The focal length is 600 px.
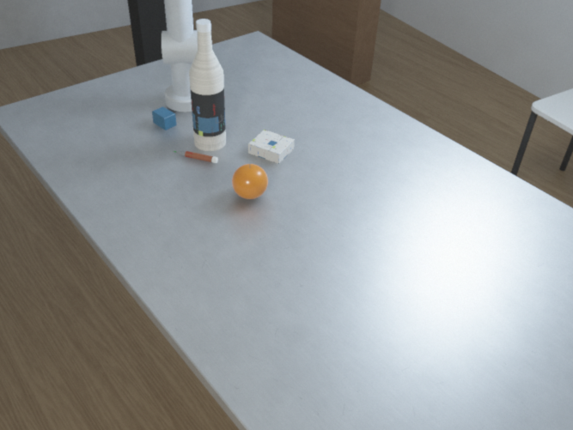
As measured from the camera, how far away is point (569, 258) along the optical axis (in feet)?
3.858

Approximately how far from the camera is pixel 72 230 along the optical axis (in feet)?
8.069

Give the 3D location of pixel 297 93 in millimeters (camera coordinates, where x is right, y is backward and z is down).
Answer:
(31, -1643, -335)

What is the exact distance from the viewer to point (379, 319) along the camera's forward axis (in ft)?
3.422

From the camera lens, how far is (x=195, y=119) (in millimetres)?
1373

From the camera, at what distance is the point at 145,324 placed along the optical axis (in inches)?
82.76

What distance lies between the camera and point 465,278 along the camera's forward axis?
1.125m

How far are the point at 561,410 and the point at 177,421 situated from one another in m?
1.222

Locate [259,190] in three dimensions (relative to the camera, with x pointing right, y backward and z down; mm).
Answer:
(-56, -1249, -52)

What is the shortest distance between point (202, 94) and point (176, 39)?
0.214 m

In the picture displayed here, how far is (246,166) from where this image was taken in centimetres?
125.8

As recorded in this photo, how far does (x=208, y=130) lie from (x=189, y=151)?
66mm

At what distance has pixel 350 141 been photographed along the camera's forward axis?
1469 millimetres

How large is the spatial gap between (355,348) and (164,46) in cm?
87.1

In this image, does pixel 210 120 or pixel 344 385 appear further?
pixel 210 120

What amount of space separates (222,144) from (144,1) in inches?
53.18

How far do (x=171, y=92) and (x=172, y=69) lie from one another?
0.235ft

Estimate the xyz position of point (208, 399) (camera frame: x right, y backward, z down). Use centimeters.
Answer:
(-24.5, -188.7, 57.9)

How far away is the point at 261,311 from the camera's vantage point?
104.9 cm
